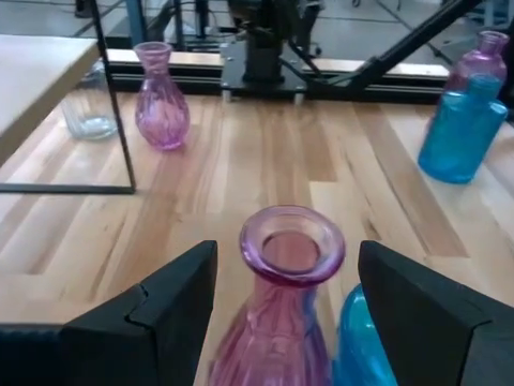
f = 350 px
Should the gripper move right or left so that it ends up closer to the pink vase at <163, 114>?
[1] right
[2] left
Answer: 2
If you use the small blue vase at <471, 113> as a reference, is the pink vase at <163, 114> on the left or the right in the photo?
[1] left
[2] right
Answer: 1
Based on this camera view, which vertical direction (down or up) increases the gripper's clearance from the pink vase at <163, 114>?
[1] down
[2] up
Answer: 1
